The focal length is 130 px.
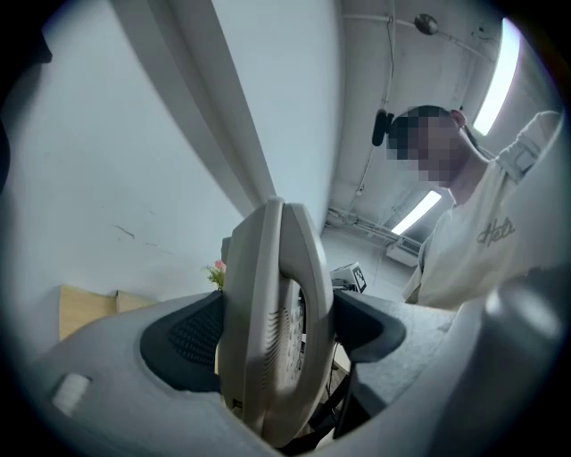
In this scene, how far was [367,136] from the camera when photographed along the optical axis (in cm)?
145.7

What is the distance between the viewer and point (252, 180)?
0.670 metres

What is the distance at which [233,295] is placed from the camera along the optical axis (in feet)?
0.250

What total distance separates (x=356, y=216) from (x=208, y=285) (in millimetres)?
3063

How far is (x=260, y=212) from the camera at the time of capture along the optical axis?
0.285 ft

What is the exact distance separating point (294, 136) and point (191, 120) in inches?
20.18

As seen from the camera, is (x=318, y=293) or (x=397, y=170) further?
(x=397, y=170)

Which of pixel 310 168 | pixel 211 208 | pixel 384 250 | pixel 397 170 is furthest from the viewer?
pixel 384 250

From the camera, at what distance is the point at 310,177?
3.744 feet

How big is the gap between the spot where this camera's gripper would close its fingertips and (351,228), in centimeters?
377.0

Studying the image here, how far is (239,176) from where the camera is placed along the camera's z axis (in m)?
0.648

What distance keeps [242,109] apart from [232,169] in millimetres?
304

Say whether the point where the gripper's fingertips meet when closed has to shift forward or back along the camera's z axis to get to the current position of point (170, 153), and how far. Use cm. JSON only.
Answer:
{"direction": "forward", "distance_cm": 22.3}

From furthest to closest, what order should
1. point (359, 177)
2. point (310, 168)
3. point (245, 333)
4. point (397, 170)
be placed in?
point (359, 177) > point (397, 170) > point (310, 168) > point (245, 333)

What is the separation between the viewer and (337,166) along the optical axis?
6.962 ft

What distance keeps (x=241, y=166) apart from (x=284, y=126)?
280 mm

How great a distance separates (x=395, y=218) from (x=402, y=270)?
1.763 m

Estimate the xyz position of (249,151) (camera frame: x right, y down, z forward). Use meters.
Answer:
(-0.141, -0.302, 0.487)

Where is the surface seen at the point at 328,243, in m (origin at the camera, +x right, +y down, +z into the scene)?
(1.208, 0.451, 3.590)

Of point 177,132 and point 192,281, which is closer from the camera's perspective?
point 177,132

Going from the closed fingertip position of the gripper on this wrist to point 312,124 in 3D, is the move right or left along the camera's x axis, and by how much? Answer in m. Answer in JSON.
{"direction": "right", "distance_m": 0.186}

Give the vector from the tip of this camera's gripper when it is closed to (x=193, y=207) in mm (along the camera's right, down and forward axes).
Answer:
(-384, -133, 378)

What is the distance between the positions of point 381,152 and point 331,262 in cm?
268.7

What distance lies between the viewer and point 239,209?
746mm

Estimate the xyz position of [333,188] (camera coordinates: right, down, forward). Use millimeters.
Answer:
(981, -775, 2592)

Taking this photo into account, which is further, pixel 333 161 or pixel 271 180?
pixel 333 161

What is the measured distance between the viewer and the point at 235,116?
36.0 centimetres
